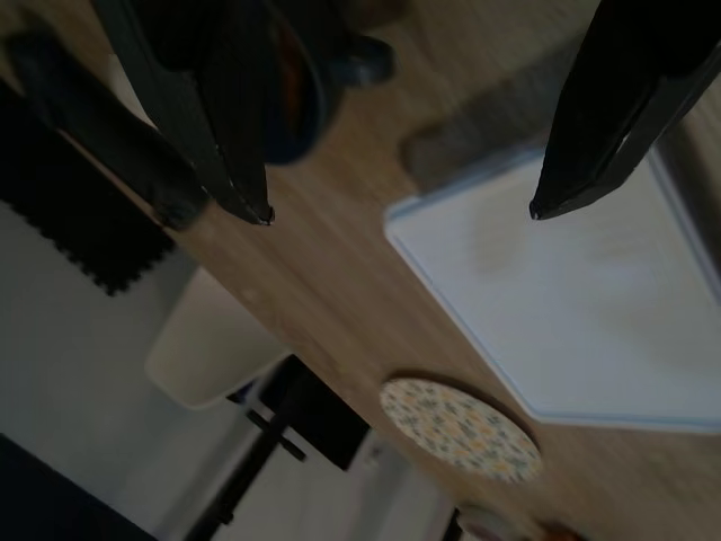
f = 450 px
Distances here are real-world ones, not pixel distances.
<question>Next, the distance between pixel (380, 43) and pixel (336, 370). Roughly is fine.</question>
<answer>17 inches.</answer>
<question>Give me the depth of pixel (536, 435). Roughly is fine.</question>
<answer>17 inches.</answer>
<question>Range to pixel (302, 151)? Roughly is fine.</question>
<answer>9 inches.</answer>
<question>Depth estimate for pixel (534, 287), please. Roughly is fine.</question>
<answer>9 inches.</answer>
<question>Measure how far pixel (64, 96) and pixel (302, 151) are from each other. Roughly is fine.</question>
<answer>11 inches.</answer>
